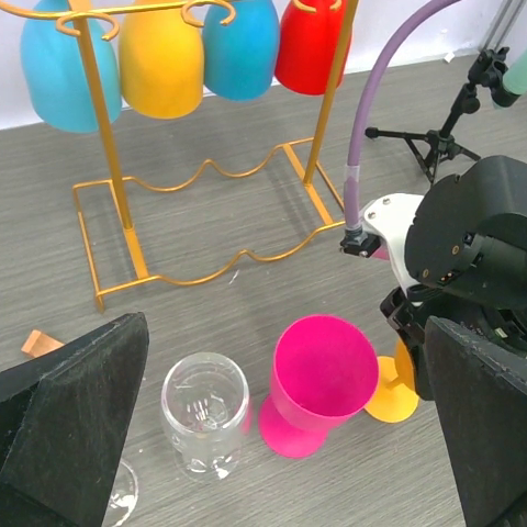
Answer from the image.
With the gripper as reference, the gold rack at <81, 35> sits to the left.
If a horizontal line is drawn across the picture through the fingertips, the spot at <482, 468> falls below it.
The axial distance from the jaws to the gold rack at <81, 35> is 10.1 inches.
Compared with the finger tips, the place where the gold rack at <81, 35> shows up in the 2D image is higher.
